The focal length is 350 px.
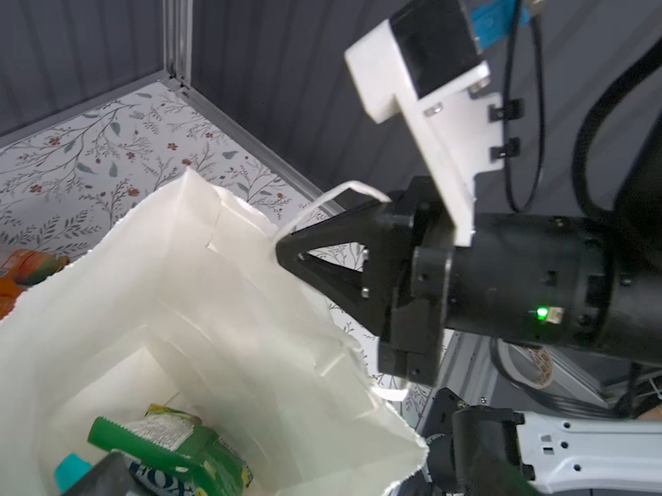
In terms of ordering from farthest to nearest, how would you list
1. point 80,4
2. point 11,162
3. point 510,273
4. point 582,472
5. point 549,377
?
point 549,377, point 80,4, point 11,162, point 582,472, point 510,273

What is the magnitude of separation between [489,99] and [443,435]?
0.448 meters

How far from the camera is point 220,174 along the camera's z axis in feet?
1.995

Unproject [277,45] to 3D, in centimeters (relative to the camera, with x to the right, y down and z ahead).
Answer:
(-9.4, -31.9, 61.2)

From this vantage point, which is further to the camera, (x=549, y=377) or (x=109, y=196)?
(x=549, y=377)

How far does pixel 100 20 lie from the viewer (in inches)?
21.88

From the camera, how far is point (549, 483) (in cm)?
33.4

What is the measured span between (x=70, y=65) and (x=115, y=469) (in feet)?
2.247

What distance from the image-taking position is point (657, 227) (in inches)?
4.91

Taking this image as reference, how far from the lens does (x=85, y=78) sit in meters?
0.588

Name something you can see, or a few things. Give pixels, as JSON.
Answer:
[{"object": "cord handle", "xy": [336, 191]}, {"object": "green packet", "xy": [176, 456]}]

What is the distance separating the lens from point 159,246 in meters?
0.229

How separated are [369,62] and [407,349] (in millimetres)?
114

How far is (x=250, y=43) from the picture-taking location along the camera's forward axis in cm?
63.7

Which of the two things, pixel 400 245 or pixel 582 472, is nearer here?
pixel 400 245

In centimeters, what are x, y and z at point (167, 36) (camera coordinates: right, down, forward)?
(-32.4, -38.6, 68.4)

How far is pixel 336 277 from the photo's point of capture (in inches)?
8.12

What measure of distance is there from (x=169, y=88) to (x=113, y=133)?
0.182 meters
